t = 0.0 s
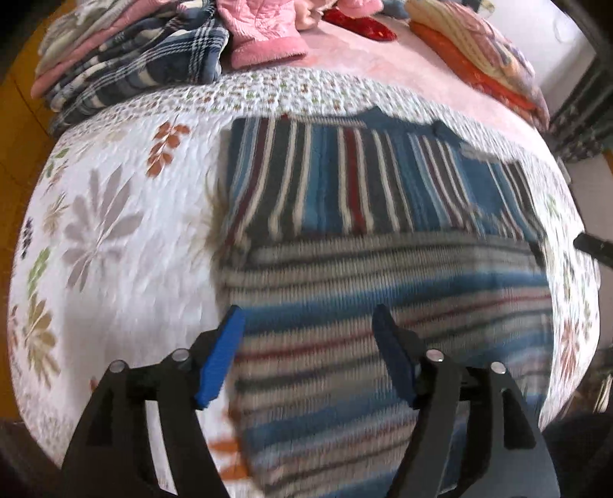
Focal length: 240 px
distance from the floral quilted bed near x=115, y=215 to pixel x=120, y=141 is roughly 136 millimeters
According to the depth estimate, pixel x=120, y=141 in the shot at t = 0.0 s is 241 millimeters from the camera.
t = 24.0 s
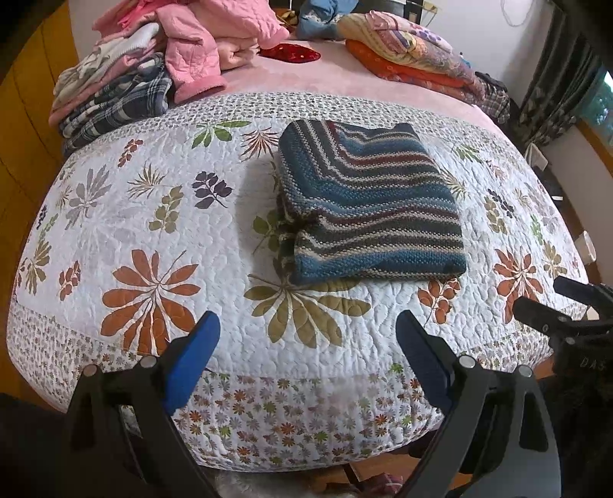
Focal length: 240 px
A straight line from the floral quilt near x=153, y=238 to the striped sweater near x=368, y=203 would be 304 millimeters long.
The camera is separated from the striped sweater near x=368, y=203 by 283 millimeters.
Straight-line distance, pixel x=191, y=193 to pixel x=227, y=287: 174 millimeters.
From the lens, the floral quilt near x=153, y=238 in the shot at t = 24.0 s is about 291 millimeters away.
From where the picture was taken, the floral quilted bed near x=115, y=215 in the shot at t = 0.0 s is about 211 millimeters away.
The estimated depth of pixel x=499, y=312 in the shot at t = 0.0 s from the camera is 227 millimeters.
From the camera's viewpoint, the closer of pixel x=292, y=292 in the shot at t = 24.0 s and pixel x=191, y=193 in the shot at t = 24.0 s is pixel x=292, y=292 in the shot at t = 24.0 s.
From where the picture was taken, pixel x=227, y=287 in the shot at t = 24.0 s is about 268 millimeters away.
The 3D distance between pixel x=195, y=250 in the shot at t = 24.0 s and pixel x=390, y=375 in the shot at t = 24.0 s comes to 287 millimeters.
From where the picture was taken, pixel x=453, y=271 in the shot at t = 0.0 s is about 231 millimeters away.
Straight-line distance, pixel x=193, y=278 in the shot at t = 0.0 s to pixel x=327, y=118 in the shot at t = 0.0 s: 256 millimeters.
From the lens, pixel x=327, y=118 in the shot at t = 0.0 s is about 279 millimeters away.
